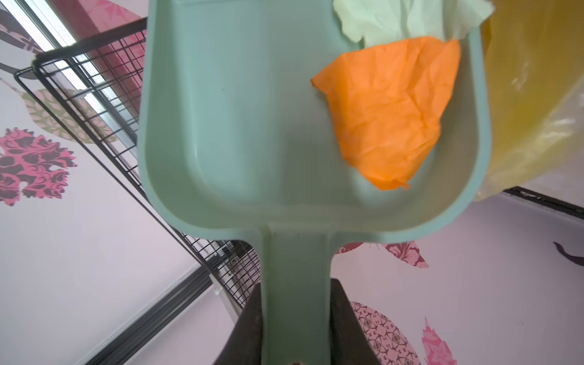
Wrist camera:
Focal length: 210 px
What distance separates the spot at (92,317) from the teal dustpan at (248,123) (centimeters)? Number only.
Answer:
47.3
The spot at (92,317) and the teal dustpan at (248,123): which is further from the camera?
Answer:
spot at (92,317)
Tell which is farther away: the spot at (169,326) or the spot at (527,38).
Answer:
spot at (169,326)
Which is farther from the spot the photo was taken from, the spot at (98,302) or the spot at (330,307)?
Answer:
spot at (98,302)
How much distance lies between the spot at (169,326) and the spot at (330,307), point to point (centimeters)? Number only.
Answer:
45.8
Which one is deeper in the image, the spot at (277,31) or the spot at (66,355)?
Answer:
spot at (66,355)
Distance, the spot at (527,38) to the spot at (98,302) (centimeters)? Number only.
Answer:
56.9
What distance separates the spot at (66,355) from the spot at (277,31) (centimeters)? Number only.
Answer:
57.0
